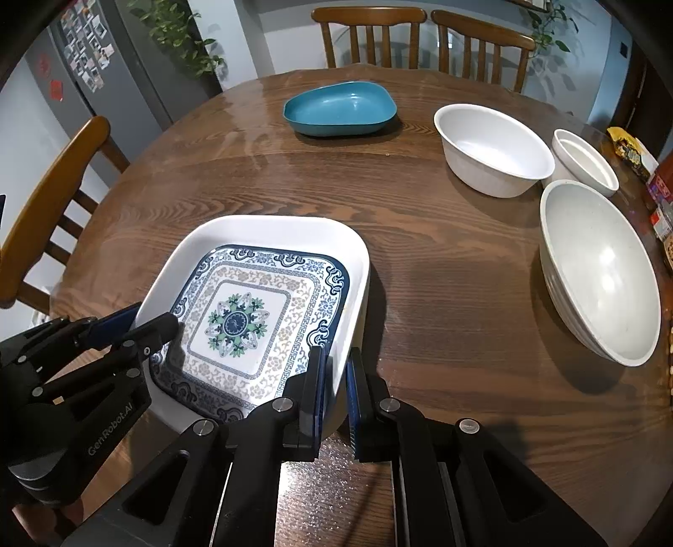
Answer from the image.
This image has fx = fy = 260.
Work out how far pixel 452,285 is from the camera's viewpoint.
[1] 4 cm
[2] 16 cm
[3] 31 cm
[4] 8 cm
[2]
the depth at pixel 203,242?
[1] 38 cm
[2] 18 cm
[2]
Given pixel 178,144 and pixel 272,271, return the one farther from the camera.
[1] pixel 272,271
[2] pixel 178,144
[2]
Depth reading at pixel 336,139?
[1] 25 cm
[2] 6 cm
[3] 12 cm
[1]
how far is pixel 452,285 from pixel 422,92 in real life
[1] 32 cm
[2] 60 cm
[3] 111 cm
[1]
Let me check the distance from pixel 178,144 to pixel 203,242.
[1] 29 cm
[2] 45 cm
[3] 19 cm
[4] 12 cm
[1]
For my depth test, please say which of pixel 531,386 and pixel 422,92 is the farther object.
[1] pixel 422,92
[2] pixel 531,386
[1]
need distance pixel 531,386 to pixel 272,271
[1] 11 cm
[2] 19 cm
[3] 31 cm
[2]
